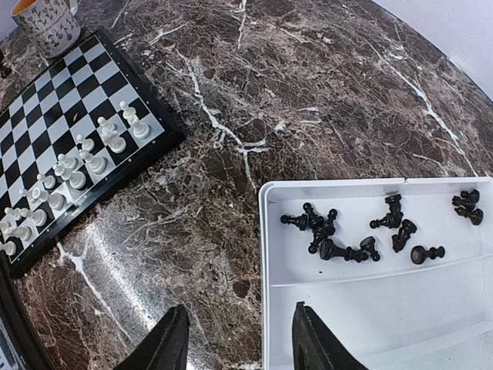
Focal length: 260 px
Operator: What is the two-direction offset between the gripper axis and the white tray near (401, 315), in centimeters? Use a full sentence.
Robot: The sideways and vertical offset from the gripper's axis to the white tray near (401, 315) is 15.7 cm right and 11.3 cm down.
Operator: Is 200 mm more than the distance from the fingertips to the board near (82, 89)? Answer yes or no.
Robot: no
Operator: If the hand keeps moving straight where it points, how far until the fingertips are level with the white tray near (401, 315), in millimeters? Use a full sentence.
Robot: Only counting the approach direction, the white tray near (401, 315) is forward of the fingertip plane by 66 mm.
